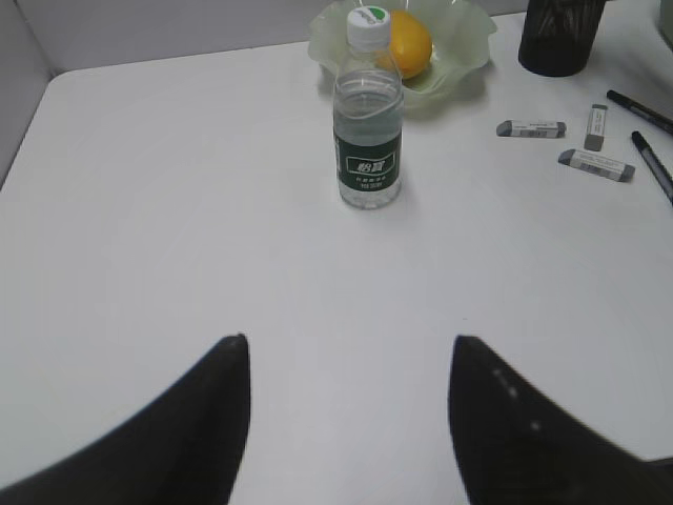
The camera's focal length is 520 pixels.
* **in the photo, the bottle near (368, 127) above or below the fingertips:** above
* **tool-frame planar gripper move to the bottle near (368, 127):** 2 cm to the right and 1 cm up
